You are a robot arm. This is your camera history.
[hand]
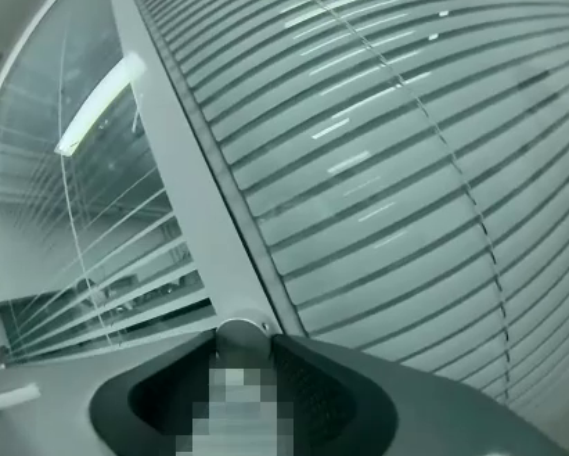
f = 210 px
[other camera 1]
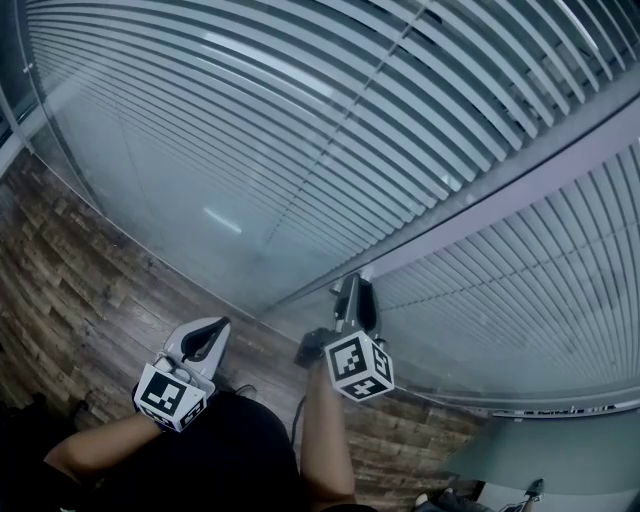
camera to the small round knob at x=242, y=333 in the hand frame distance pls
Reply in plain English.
Around 100 millimeters.
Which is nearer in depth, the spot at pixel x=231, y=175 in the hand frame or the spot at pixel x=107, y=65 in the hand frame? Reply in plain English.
the spot at pixel x=231, y=175 in the hand frame
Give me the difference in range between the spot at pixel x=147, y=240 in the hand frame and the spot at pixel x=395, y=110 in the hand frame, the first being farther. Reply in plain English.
Estimated 32 millimeters.
